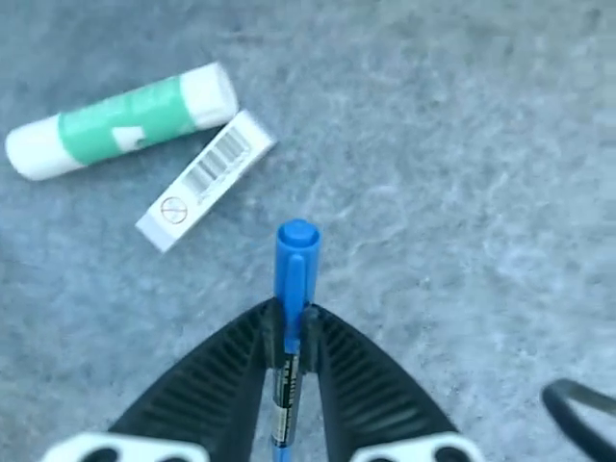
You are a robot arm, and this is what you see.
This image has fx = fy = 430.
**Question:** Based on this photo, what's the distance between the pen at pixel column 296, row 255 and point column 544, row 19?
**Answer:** 11.7 cm

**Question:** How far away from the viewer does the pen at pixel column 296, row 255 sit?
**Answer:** 10.9 cm

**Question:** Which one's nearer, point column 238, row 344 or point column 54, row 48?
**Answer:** point column 238, row 344

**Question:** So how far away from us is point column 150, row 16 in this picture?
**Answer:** 15.5 cm

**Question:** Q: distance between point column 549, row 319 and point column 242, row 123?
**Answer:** 14.2 cm

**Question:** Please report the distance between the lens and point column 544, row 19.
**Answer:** 14.5 cm

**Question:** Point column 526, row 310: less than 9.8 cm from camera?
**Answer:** no

